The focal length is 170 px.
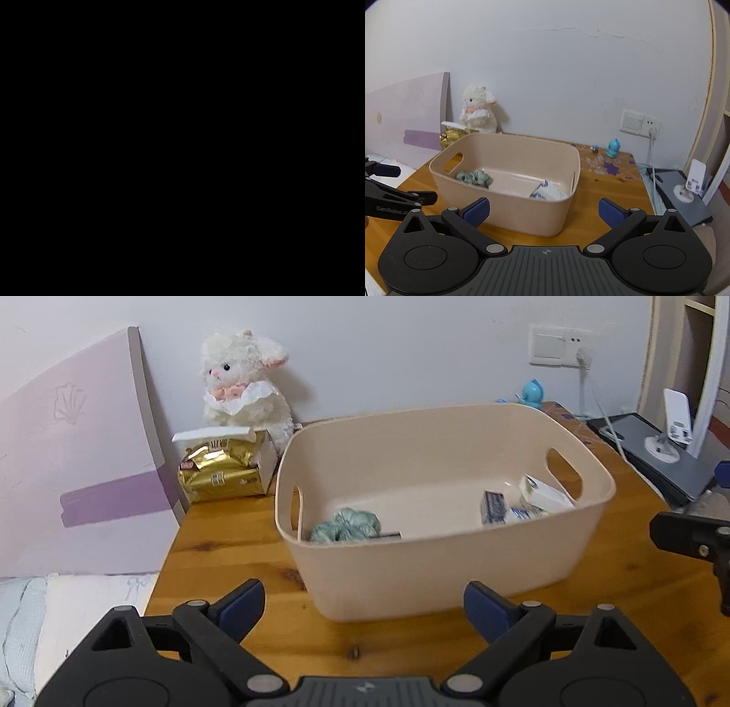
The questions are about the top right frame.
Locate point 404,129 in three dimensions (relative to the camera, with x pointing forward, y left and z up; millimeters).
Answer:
(747, 844, 183)

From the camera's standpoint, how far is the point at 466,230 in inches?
2.66

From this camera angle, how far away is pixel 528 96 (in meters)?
0.649

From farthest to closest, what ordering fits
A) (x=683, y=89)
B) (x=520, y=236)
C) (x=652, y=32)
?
(x=683, y=89) → (x=652, y=32) → (x=520, y=236)

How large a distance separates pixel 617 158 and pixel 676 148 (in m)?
0.320

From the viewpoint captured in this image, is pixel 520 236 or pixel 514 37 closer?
pixel 520 236

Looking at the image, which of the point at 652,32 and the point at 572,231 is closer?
the point at 572,231

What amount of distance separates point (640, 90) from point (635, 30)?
24.2 centimetres

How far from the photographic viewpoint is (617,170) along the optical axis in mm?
546

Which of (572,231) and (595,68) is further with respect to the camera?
(595,68)

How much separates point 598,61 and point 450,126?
593mm

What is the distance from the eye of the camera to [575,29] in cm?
48.1

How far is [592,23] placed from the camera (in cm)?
45.5

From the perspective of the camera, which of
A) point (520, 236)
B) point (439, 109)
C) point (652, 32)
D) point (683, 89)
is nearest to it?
point (520, 236)

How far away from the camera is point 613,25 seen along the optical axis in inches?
17.28

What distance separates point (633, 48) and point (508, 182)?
2.083 feet

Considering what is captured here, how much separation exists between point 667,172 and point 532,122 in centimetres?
63.0

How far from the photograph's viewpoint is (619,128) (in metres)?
0.634

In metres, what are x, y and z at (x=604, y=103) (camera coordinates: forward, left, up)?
(0.601, -0.222, 0.216)

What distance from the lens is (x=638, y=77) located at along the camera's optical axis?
0.518 metres

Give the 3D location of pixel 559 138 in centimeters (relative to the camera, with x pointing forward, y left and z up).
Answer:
(71.1, -5.9, 9.0)

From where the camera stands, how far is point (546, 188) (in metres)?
0.326

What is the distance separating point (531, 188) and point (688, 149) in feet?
2.396
